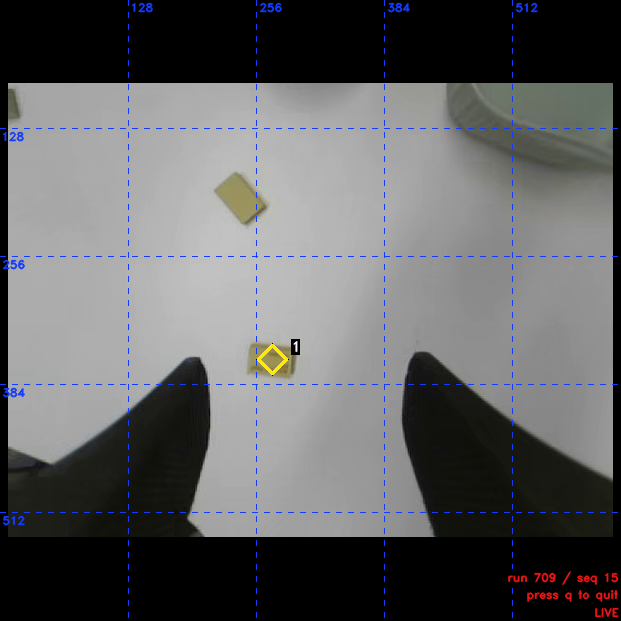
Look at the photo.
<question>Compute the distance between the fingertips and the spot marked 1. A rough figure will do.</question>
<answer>Around 9 inches to the spot marked 1.</answer>
